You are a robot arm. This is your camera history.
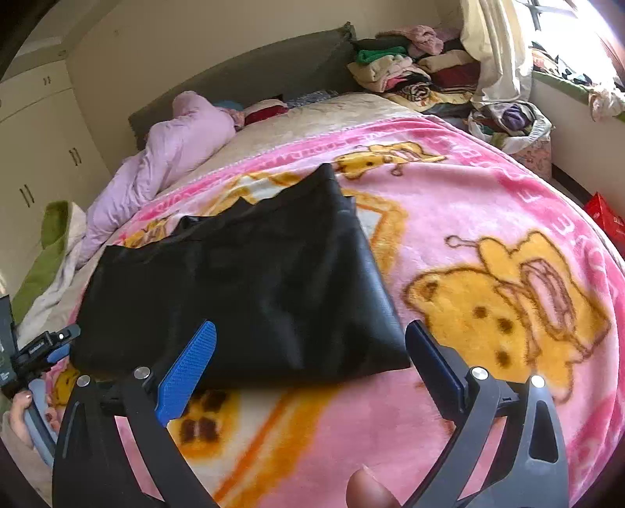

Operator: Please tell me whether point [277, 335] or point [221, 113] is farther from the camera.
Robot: Looks like point [221, 113].
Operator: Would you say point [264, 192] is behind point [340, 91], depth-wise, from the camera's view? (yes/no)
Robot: No
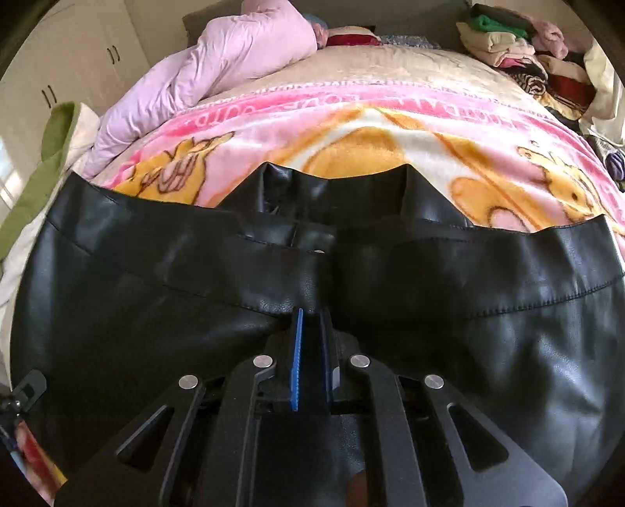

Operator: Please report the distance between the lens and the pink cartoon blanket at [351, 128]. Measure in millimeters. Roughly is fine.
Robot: Approximately 250mm.
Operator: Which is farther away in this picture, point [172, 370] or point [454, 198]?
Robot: Point [454, 198], it's more distant.
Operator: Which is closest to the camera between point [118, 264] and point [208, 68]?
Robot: Closer: point [118, 264]
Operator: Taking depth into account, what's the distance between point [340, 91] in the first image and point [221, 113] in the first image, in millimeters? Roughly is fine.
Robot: The distance is about 1042mm.
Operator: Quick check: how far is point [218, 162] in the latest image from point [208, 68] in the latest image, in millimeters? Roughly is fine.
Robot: About 516mm, straight-line.
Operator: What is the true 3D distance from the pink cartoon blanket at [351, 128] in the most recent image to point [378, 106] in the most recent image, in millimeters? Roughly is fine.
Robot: About 86mm apart.
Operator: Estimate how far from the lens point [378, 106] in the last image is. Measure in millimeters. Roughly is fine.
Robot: I'd estimate 283mm.
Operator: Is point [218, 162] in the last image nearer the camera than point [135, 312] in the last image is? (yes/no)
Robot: No
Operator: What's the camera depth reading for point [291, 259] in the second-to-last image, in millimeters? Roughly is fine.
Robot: It's 215mm away.
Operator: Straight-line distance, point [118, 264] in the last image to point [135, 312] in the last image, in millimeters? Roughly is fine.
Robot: Looks like 48mm.
